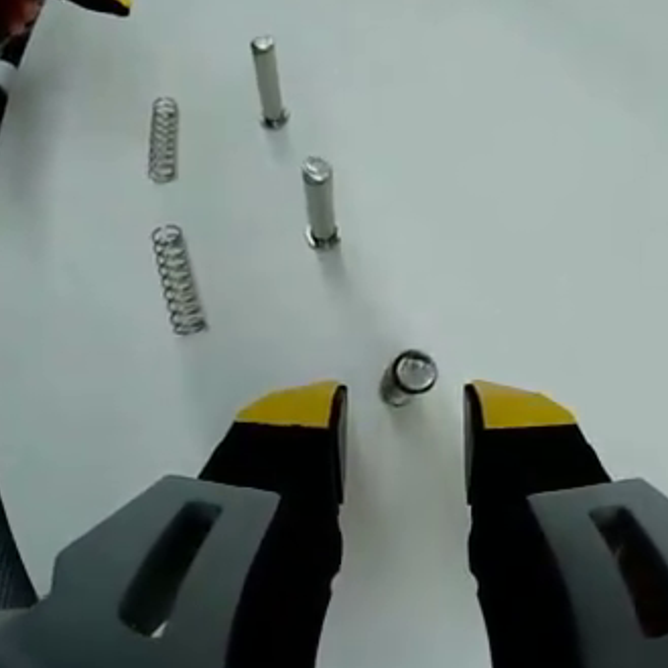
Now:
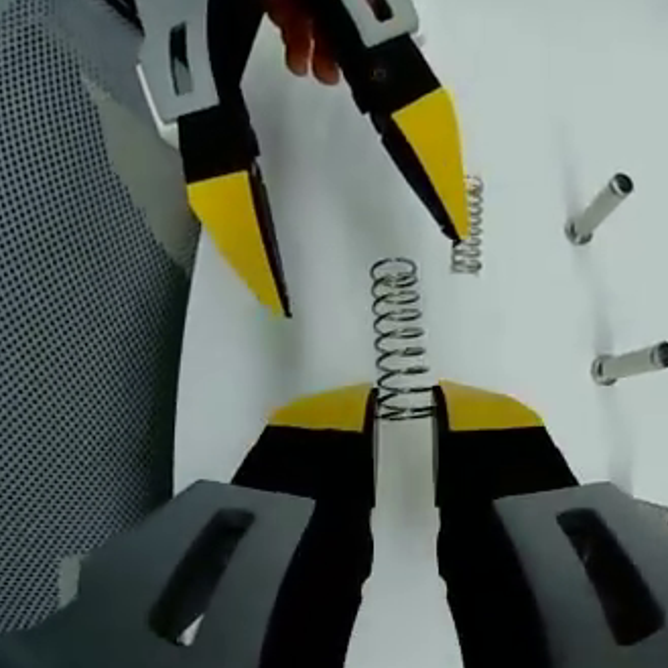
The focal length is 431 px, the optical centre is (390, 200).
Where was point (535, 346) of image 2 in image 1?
[242, 228]
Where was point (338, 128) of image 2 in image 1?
[73, 109]
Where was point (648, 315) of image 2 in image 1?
[368, 172]
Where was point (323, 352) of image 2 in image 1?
[67, 286]
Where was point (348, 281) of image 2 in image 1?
[80, 221]
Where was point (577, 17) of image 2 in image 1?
out of view
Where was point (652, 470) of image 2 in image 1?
[427, 329]
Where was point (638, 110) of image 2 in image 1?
[345, 9]
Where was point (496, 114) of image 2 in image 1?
[199, 54]
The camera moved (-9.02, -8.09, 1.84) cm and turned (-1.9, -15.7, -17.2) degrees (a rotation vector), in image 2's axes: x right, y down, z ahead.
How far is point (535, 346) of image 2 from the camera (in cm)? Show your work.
In image 1: (242, 228)
Lens distortion: too large to triangulate
Depth by eye ≈ 20.2 cm
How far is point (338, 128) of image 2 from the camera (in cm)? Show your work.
In image 1: (73, 109)
Lens distortion: too large to triangulate
Depth by eye ≈ 26.7 cm
